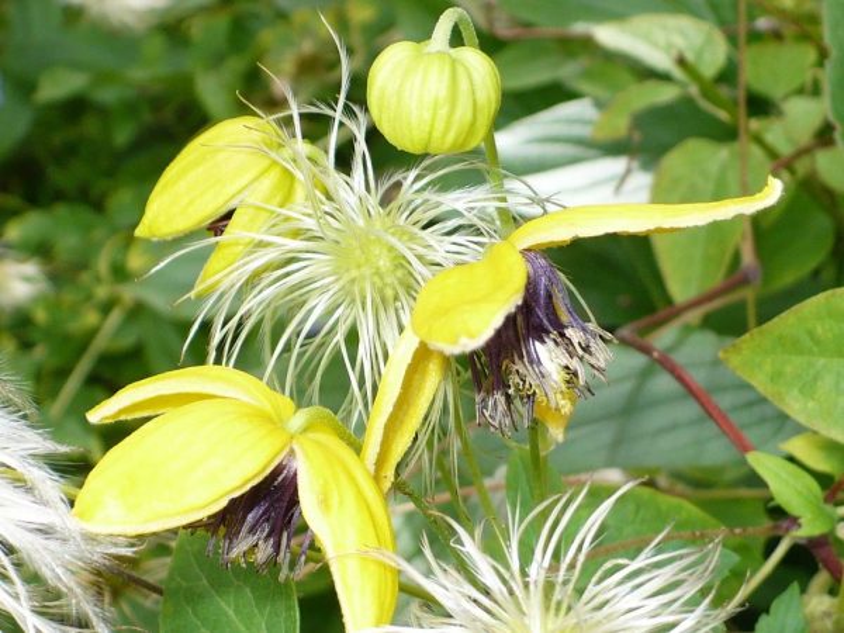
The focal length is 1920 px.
Order the spot at pixel <553, 27> and the white fluffy seedhead at <345, 258> by distance to the camera: which is closest? Format: JSON
Answer: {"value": "white fluffy seedhead at <345, 258>"}
Give me the depth of the yellow flower at <514, 327>. Use millimeters. Roughly is fine. Format: JSON
Answer: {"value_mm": 261}
Can you tell how far the spot at pixel <294, 229> is from the camera (millimeters)? Roughly is fine. Format: JSON
Answer: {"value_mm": 290}
Depth of the spot at pixel <623, 435> minus depth of the spot at pixel <470, 294> (millimeters)? Roughly is fine. Format: JSON
Answer: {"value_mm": 110}
Please compute the straight-line distance between the yellow flower at <514, 327> and the white fluffy seedhead at <345, 258>. Use millimeters. Roughly is fine. Format: JSON
Answer: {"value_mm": 34}
Tell me how far it is between the spot at pixel <294, 229> and the spot at pixel <623, 435>. Use millimeters. Roughly is fine. Format: JSON
Answer: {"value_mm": 88}
